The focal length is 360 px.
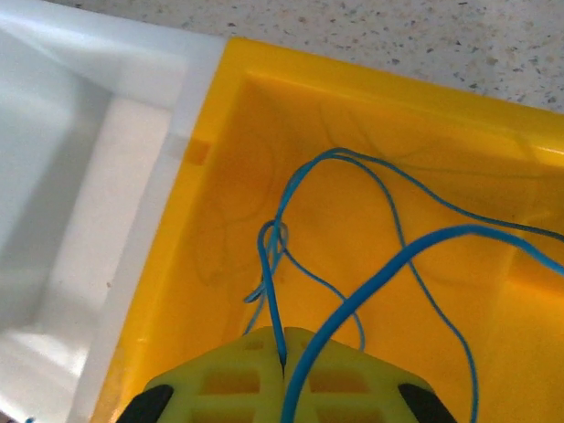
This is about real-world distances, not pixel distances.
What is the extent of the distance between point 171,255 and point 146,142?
0.383 ft

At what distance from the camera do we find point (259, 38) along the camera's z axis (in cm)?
18.9

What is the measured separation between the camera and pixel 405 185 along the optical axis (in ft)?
0.518

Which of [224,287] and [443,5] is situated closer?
[224,287]

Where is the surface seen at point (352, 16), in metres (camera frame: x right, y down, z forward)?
(0.035, -0.096, 0.176)

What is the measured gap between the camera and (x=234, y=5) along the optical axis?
19.5 cm

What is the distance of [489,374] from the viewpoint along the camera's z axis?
0.145m

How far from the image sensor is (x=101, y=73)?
0.548 feet

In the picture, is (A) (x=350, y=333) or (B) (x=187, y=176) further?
(A) (x=350, y=333)

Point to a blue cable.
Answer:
(392, 268)

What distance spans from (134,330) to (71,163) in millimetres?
145

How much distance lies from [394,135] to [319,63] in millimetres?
33

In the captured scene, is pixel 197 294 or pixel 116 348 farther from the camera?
pixel 197 294

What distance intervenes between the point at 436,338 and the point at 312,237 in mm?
68

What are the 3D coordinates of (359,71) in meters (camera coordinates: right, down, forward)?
(0.021, -0.038, 0.097)

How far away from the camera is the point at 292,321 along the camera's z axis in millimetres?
166

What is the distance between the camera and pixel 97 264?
200 mm

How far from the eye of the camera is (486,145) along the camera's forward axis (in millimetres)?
95
